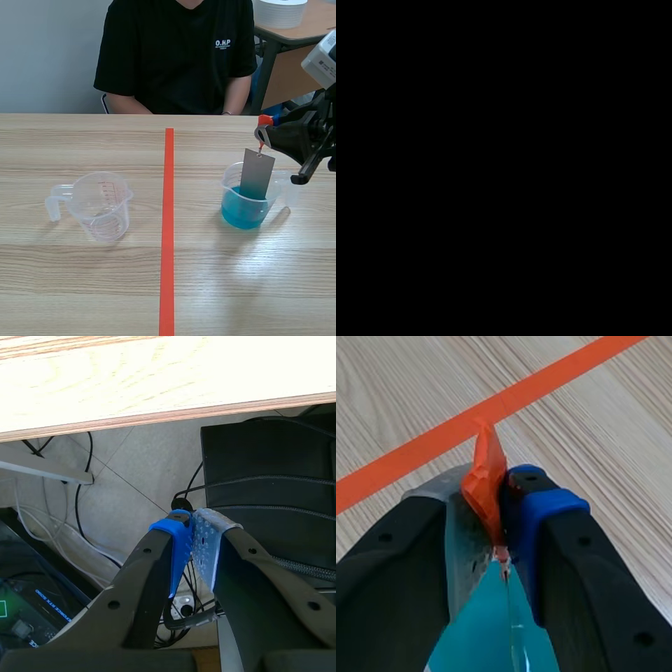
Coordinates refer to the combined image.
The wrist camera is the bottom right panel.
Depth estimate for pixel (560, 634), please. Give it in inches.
3.7 in
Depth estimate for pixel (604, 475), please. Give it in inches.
13.0 in
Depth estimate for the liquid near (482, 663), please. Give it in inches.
10.2 in
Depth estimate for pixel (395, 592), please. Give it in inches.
3.4 in
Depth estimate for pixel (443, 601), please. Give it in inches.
4.3 in
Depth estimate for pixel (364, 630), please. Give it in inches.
3.1 in
